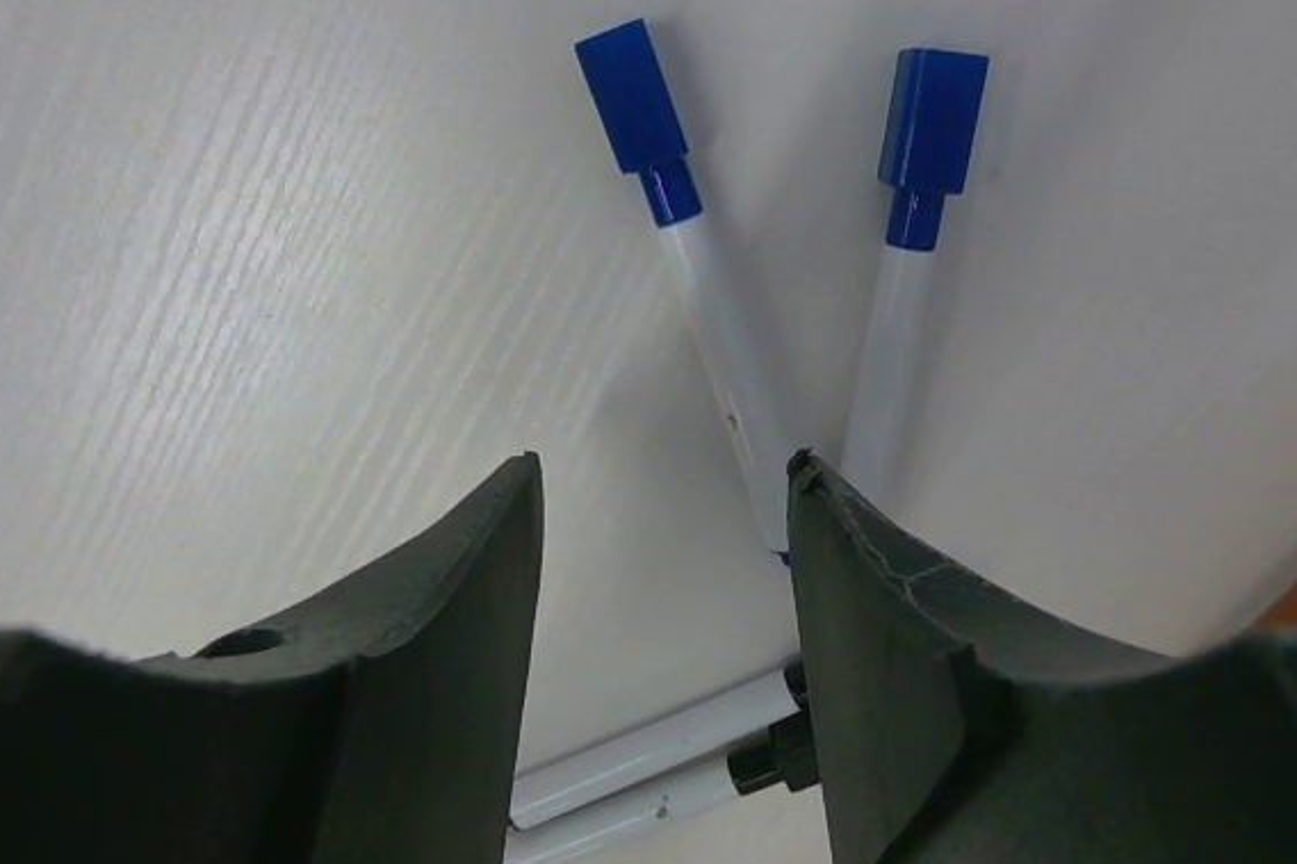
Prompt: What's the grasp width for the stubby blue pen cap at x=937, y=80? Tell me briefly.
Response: 1.4 cm

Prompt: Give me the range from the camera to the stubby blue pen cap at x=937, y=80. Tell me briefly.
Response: 14.9 cm from the camera.

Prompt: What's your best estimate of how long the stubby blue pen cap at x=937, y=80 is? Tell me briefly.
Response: 2.3 cm or so.

